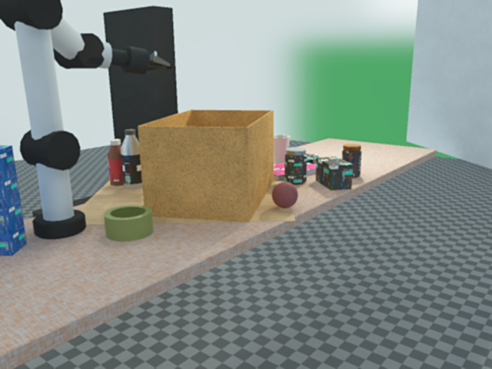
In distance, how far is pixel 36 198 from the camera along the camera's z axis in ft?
12.41

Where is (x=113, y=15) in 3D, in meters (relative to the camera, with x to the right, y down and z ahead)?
(-0.715, -0.910, 2.441)

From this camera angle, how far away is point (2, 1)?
864 mm

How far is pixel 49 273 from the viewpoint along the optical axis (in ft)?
2.65

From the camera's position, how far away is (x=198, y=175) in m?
1.05

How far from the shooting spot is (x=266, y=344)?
5.870 ft

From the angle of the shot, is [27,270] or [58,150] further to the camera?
[58,150]

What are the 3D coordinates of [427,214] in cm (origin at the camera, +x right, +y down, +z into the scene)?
(131.6, 21.4, 327.4)

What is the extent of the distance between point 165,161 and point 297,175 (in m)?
0.46

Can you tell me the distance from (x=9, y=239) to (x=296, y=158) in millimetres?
787

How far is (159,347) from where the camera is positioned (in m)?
1.77

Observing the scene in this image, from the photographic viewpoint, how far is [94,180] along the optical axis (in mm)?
4362

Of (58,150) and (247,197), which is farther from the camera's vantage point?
(247,197)

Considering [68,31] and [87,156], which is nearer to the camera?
[68,31]

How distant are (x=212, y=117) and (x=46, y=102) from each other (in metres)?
0.57

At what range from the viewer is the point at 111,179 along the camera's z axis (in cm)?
138.0

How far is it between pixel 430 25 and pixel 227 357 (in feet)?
16.95
